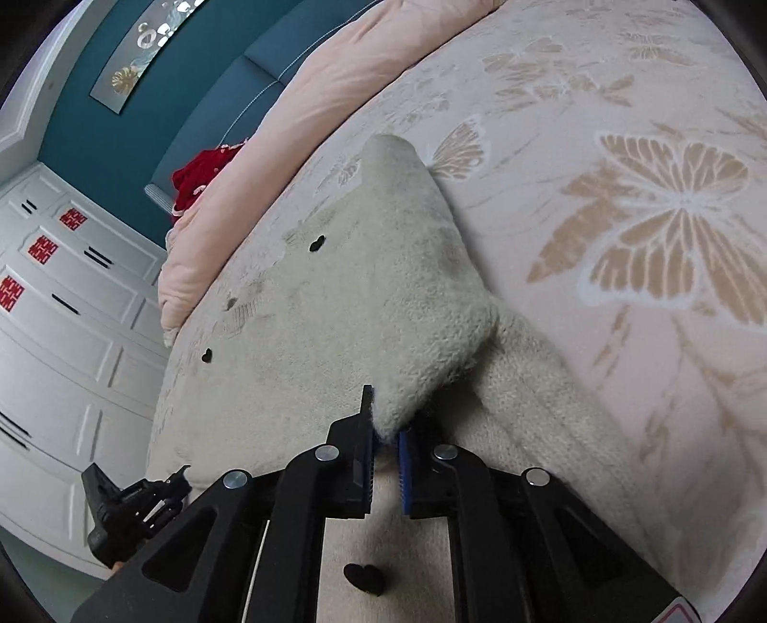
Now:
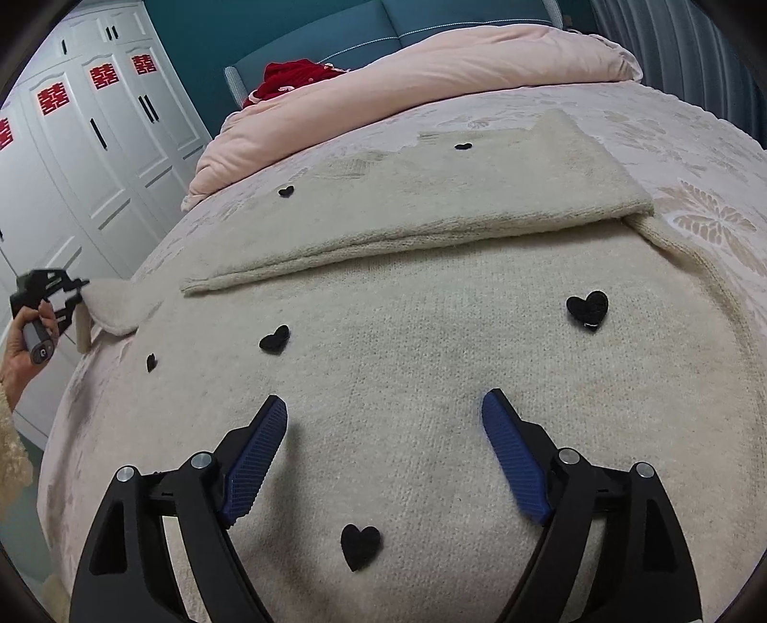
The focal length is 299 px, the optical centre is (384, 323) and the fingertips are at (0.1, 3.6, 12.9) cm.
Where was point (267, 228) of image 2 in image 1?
[205, 414]
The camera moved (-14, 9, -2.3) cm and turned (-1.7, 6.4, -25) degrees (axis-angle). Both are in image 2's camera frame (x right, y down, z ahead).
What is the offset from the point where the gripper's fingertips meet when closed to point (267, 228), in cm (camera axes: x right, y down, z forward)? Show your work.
In image 1: (205, 414)
Lens distortion: too large to triangulate
Depth by eye ≈ 26.5 cm
Right of the camera ≈ -11.4 cm
Down from the camera ≈ -9.2 cm
From the fingertips = (right, down, depth) − fingertips = (-11.4, -9.2, 26.5) − (0.1, 3.6, 12.9) = (-11.5, -12.8, 13.6) cm
If I closed now, would that point be between the fingertips? no
